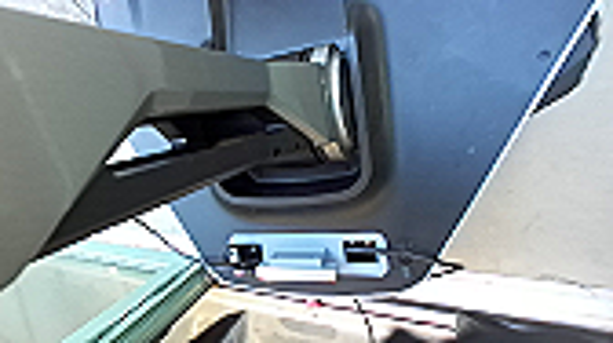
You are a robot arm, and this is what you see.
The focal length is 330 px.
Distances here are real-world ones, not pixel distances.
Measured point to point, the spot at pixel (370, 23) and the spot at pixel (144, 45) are 298 millimetres apart.
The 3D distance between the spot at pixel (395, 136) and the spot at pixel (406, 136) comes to 12 millimetres.
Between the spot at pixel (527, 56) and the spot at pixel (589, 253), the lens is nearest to the spot at pixel (527, 56).
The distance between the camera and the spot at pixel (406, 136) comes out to 372 millimetres.
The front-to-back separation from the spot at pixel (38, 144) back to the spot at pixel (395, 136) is 275 millimetres.
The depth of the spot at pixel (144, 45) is 142 millimetres.
